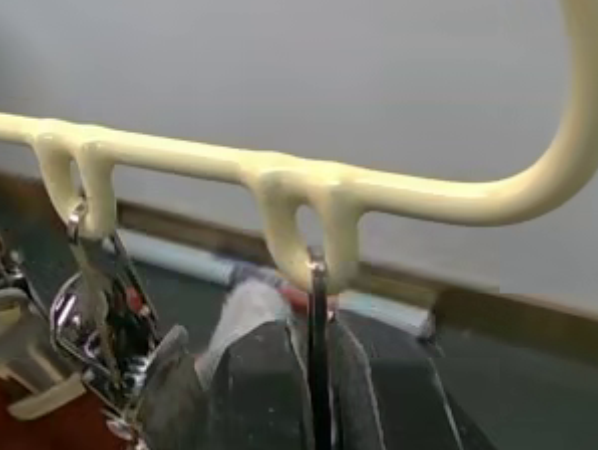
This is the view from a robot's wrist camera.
- How far away from the viewer does the surface at (233, 428) sit? Roughly is fine.
- about 7 cm
- What's the depth of the surface at (259, 334) in this frame? Roughly is fine.
- about 9 cm
- Depth of the surface at (211, 396) from the viewer? Roughly is fine.
- about 8 cm
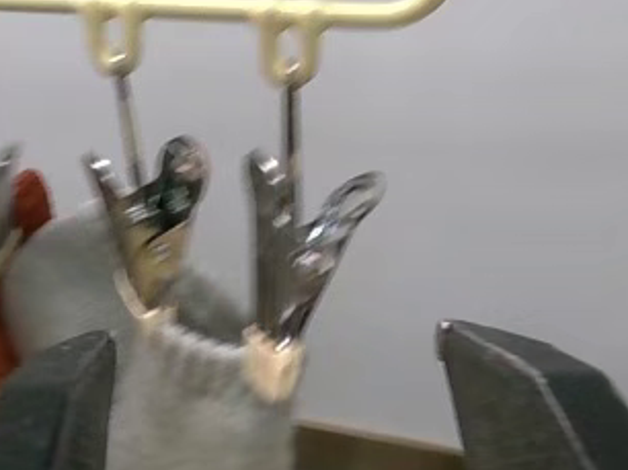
- How far away from the viewer does the surface at (501, 440) sit? Roughly is fine.
- about 9 cm
- What's the depth of the surface at (87, 3) in this frame? Roughly is fine.
- about 21 cm
- Depth of the surface at (575, 386) from the viewer? Roughly is fine.
- about 8 cm
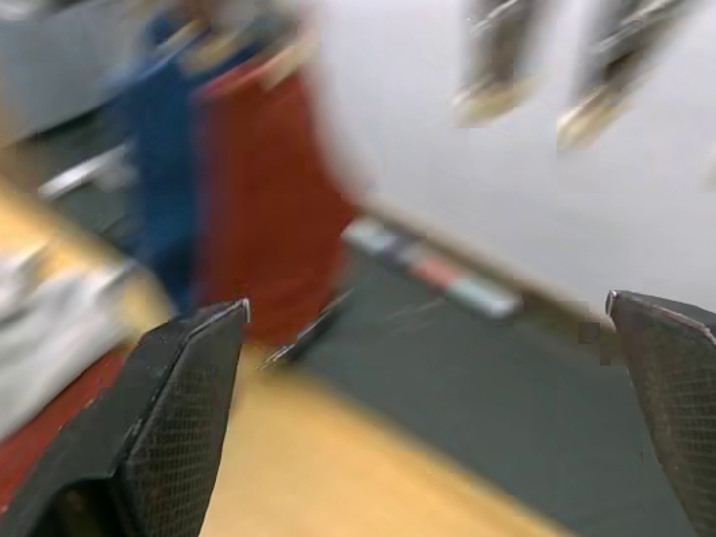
- How far away from the viewer does the surface at (115, 351) sit? Roughly is fine.
- about 32 cm
- What's the depth of the surface at (212, 333) in this frame? Roughly is fine.
- about 9 cm
- Depth of the surface at (153, 378) from the viewer? Roughly is fine.
- about 7 cm
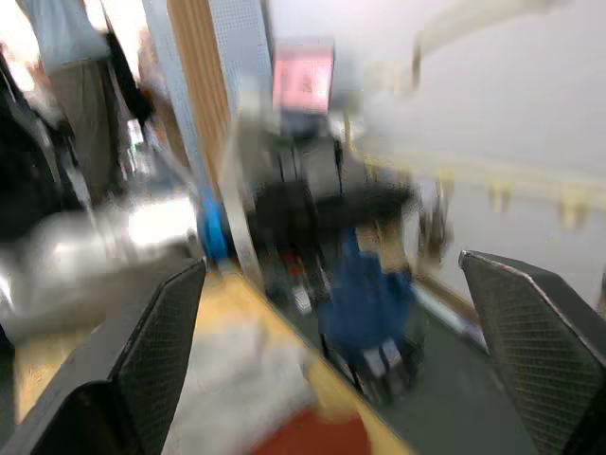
- How far away from the viewer does the surface at (507, 300) sit? Roughly is fine.
- about 8 cm
- What's the depth of the surface at (103, 337) in this frame? Roughly is fine.
- about 7 cm
- Depth of the surface at (53, 388) from the viewer? Roughly is fine.
- about 6 cm
